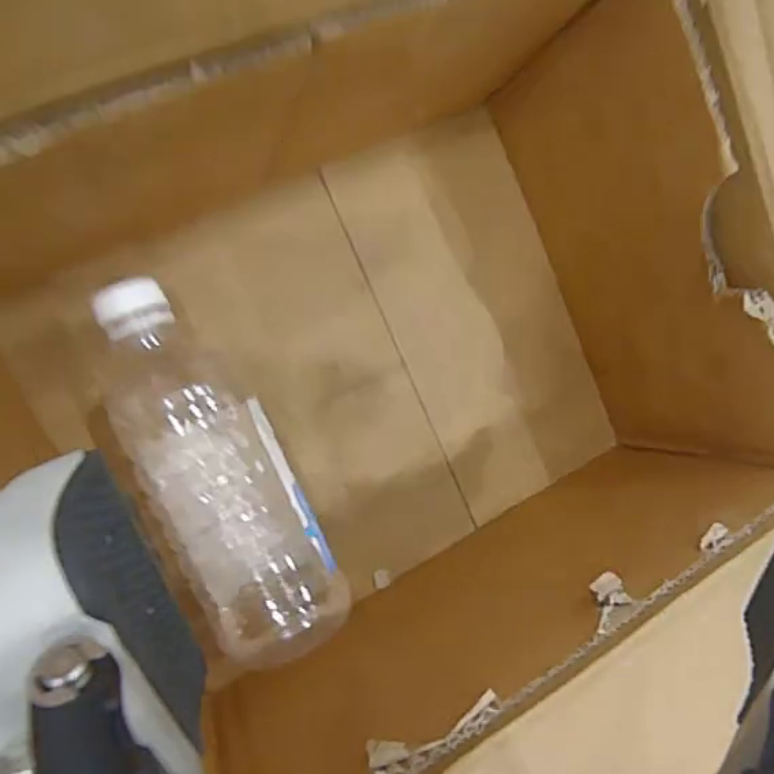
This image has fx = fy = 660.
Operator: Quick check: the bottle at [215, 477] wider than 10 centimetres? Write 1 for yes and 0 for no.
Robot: 0
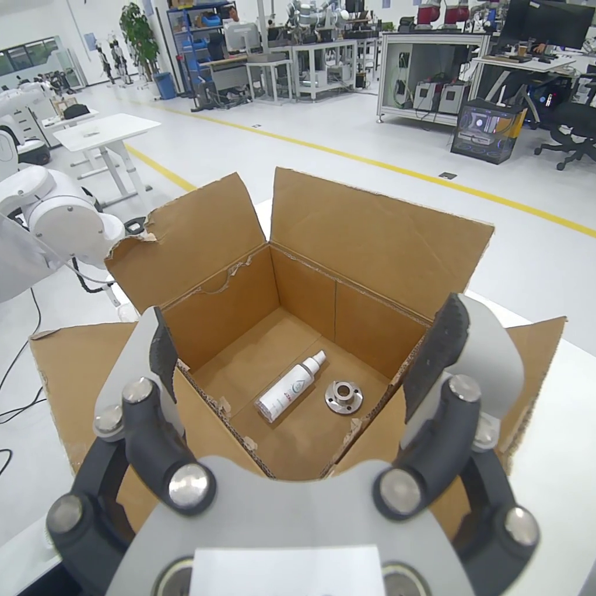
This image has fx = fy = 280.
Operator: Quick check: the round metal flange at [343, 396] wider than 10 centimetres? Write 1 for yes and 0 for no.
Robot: 0
